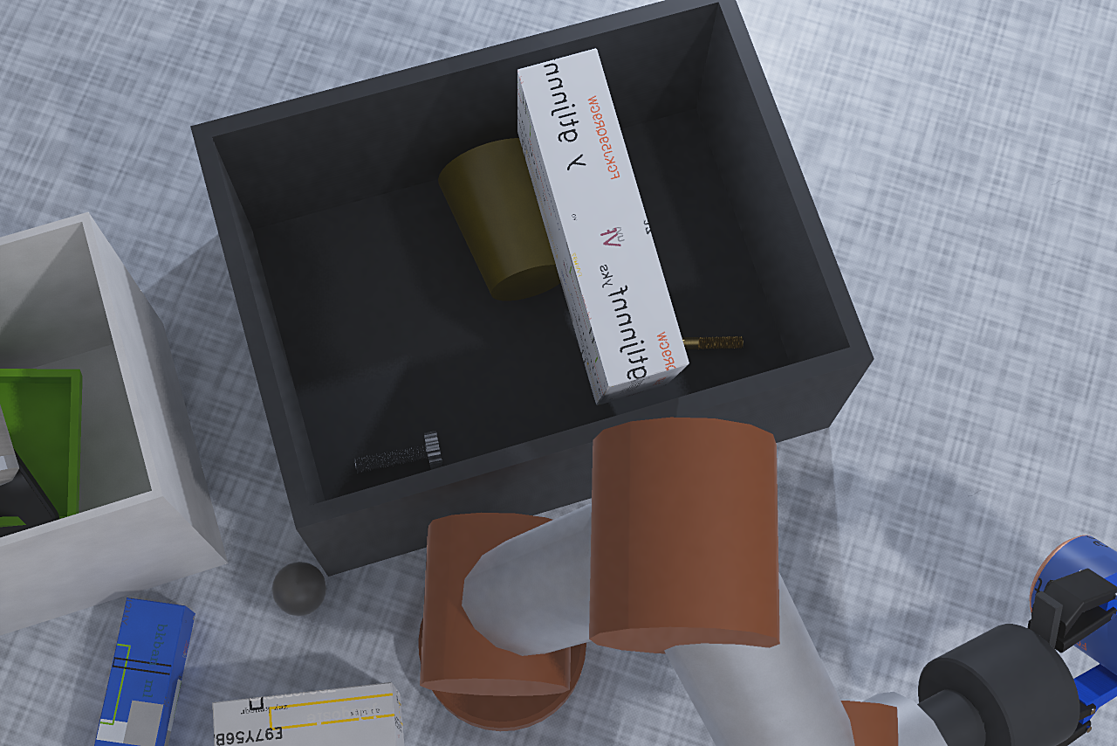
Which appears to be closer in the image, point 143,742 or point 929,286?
point 143,742

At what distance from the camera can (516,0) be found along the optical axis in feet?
4.390

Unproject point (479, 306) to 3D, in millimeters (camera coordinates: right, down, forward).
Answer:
(-62, -53, 1251)

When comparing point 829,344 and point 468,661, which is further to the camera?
point 829,344

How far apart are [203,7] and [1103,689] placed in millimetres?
882

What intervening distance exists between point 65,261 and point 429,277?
0.294 m

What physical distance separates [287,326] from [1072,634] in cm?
63.0

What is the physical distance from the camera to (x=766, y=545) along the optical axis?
2.488 ft

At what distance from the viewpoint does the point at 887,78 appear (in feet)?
4.334

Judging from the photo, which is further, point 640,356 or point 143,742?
point 143,742

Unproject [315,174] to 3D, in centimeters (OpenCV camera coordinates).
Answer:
(-18.5, -15.2, 121.0)

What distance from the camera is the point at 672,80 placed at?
124.5 cm

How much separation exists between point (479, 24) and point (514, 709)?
1.869 feet

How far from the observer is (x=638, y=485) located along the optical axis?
2.476 feet

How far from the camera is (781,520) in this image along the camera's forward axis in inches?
47.48

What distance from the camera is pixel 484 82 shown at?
115.5 cm

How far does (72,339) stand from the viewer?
1.204 meters
